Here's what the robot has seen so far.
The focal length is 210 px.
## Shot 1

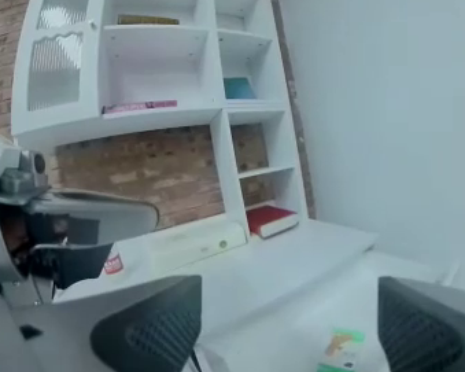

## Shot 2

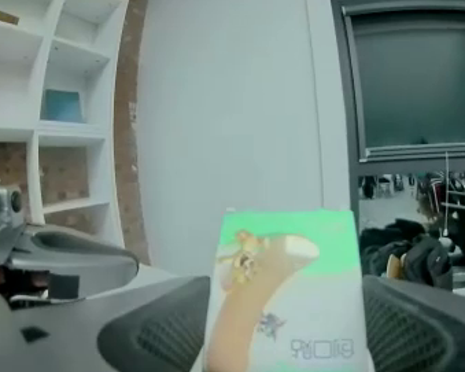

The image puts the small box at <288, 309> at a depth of 9.5 centimetres.
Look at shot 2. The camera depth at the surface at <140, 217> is 126.6 centimetres.
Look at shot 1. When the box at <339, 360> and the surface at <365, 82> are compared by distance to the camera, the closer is the box at <339, 360>.
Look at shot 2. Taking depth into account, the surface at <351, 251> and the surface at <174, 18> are 143.0 centimetres apart.
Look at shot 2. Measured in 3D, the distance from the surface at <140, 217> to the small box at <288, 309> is 131.8 centimetres.
